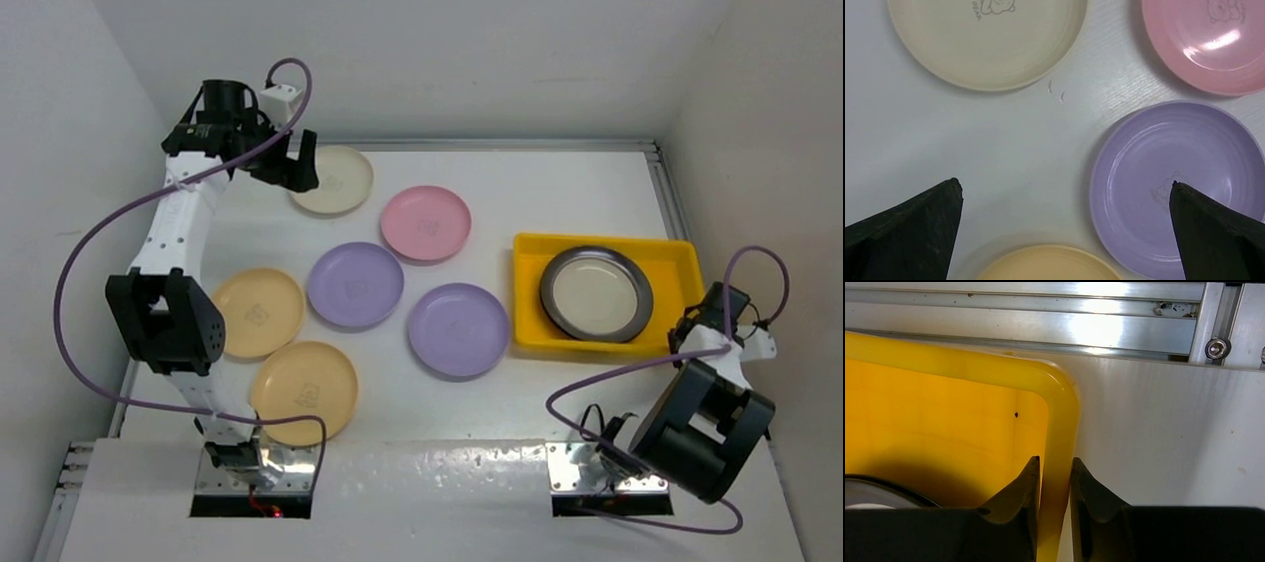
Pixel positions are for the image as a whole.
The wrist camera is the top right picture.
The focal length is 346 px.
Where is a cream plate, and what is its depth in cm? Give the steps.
Pixel: (987, 8)
Opposite edges: (890, 13), (1085, 13)
Size in the image = 1085 - 890 = 195 px
Actual size ≈ 19.8 cm
Depth = focal length · actual size / size in the image = 346 · 19.8 / 195 = 35.1 cm
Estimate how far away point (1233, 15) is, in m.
0.382
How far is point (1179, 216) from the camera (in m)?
0.136
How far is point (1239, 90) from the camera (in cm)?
37.7
